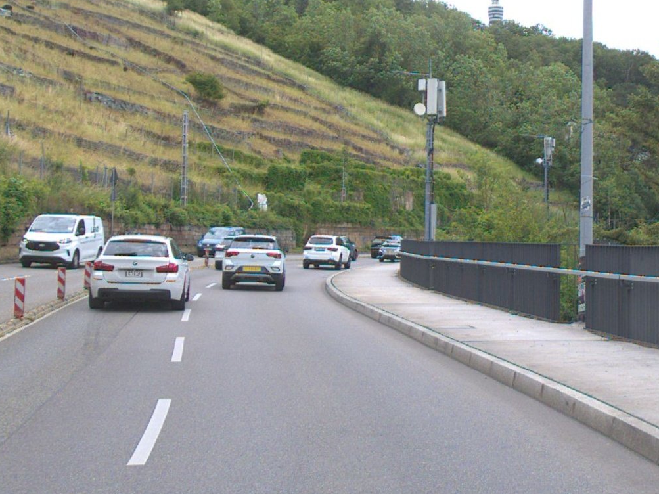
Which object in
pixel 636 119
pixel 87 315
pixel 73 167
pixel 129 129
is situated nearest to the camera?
pixel 87 315

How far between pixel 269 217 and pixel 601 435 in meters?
72.3

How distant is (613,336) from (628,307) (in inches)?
18.5

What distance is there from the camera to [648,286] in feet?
47.3

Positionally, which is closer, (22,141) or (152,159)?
(22,141)

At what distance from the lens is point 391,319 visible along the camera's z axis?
63.3 ft

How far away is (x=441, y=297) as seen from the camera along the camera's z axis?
24487 mm

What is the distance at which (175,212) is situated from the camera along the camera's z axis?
65.7 m

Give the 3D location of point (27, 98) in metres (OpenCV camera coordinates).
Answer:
(-21.12, -10.00, 76.78)

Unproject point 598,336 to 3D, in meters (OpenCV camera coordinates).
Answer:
(3.91, 1.24, 15.17)

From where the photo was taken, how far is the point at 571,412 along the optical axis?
9.42m

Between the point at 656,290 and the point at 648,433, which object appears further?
the point at 656,290

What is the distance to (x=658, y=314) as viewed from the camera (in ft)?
45.9

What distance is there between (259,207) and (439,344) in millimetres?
65747

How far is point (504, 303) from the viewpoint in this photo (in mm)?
21441

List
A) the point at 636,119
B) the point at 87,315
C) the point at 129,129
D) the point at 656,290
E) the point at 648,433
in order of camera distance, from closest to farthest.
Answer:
the point at 648,433, the point at 656,290, the point at 87,315, the point at 636,119, the point at 129,129

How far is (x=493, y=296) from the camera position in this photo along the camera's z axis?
22.3 metres

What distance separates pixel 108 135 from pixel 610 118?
51.2 m

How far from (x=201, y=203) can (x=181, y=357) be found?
5864 centimetres

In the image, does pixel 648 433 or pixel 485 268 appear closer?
pixel 648 433

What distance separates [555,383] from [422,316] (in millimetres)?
8447

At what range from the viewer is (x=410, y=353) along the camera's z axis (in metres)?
14.4

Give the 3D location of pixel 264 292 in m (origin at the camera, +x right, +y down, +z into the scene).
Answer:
(-1.79, 1.20, 29.77)
